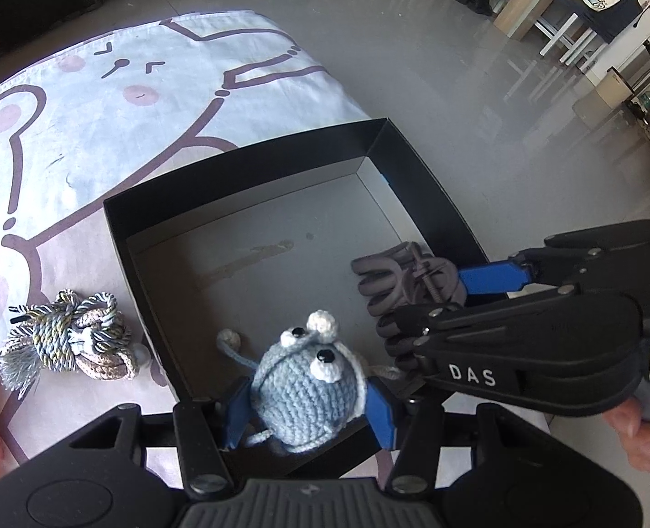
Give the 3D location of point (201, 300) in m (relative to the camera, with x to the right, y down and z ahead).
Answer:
(-0.079, 0.022, 0.209)

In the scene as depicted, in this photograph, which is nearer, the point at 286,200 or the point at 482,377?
the point at 482,377

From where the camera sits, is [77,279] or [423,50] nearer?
[77,279]

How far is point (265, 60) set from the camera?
33.3 centimetres

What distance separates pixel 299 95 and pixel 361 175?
119mm

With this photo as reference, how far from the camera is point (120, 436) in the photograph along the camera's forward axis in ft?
0.221

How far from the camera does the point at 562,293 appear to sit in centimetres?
9.8

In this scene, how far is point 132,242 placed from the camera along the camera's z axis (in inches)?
7.61

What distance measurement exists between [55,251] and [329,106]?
0.918ft

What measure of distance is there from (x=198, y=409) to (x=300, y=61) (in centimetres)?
38.3

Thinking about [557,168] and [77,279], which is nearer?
[77,279]

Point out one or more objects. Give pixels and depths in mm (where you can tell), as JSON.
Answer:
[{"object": "rope knot toy", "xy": [75, 338]}, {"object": "blue crochet toy", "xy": [305, 395], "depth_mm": 126}]

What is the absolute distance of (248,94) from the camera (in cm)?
30.1

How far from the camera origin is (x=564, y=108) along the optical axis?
1063mm

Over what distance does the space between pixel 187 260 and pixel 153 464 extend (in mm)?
136

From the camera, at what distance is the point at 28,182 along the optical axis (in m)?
0.208

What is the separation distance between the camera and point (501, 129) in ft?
2.422

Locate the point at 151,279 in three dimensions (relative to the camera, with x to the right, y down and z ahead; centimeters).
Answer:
(-11.4, 0.8, 20.4)
